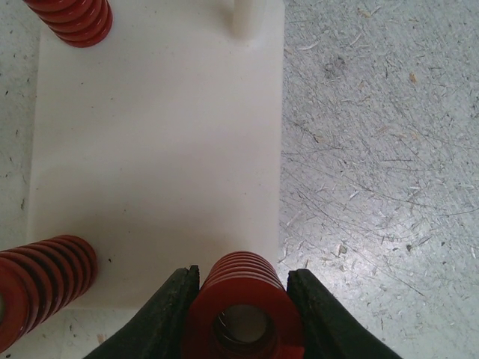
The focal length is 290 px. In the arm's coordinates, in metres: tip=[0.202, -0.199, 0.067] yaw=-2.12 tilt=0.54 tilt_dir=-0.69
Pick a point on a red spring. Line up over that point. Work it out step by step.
Red spring: pixel (243, 315)
Where the gripper would land: (246, 285)
Gap right in the image ≈ -0.002 m
Gap up in the image ≈ -0.007 m
Image right, in the arm's axes = (cos(yaw), sin(yaw)) = (cos(-2.12), sin(-2.12)) = (-0.522, -0.853)
Image up, in the arm's axes = (-sin(yaw), cos(yaw)) = (0.853, -0.522)
Move = gap right × image right + gap up × image up = -0.002 × (-0.522, -0.853) + (-0.007) × (0.853, -0.522) = (-0.005, 0.005) m
Target = tip + move = (0.202, -0.199) + (-0.005, 0.005) = (0.197, -0.194) m
Distance to move = √((-0.005)² + 0.005²) = 0.007 m
Already lined up (within 0.02 m)? 0.007 < 0.02, so yes
